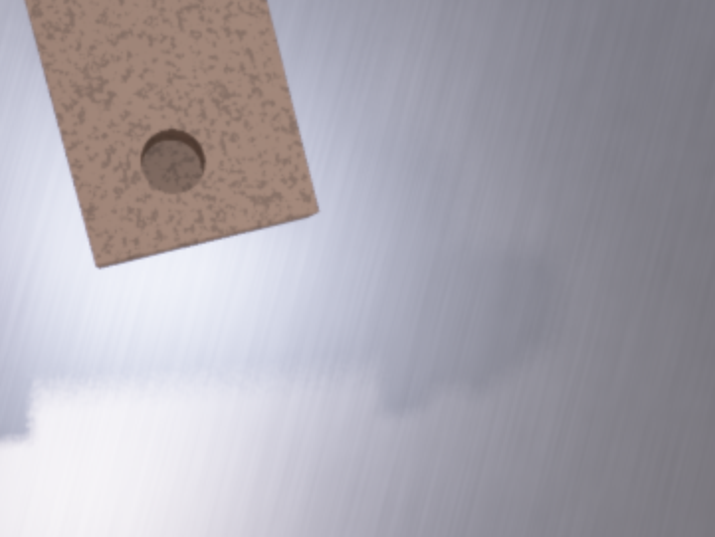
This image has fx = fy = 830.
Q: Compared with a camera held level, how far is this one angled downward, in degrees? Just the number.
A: 76
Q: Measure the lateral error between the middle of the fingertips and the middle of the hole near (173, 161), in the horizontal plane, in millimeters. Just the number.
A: 89
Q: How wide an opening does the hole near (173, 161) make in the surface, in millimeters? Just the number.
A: 16
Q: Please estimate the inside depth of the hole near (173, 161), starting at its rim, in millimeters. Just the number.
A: 15
